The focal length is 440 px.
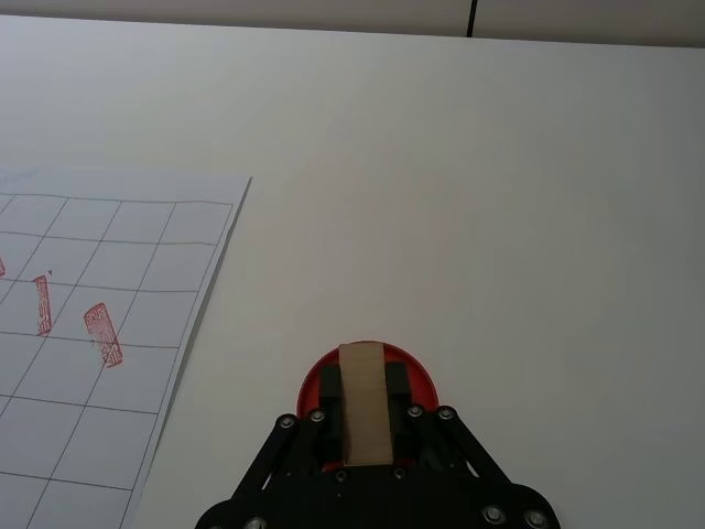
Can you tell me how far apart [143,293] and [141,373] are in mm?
48

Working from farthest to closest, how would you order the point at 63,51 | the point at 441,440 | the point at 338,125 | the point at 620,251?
the point at 63,51, the point at 338,125, the point at 620,251, the point at 441,440

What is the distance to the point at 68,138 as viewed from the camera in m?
0.322

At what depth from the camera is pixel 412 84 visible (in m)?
0.332

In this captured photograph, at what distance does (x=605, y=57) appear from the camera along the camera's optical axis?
334 mm

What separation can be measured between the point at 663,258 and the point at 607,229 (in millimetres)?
33

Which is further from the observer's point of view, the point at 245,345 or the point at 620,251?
the point at 620,251

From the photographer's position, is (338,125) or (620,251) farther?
(338,125)

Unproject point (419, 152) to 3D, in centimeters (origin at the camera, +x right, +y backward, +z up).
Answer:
(4.7, -29.7, 7.7)

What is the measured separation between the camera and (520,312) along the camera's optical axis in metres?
0.235

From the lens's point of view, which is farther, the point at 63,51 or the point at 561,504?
the point at 63,51

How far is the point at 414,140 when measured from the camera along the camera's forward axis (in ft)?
0.994

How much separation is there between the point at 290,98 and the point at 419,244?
161mm

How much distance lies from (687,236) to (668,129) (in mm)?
90

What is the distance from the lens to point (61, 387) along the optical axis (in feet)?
0.723

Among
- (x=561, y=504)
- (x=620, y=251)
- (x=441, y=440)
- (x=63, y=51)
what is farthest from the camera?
(x=63, y=51)

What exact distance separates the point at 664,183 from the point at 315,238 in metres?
0.226

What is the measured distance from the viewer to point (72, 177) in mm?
301

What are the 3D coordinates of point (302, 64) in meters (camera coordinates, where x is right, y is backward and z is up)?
(-0.039, -0.352, 0.163)

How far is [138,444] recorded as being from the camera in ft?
0.671

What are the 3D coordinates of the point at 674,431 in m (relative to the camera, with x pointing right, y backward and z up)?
(0.150, -0.199, -0.077)

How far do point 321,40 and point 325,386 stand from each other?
0.312 meters

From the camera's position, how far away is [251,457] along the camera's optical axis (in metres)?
0.200
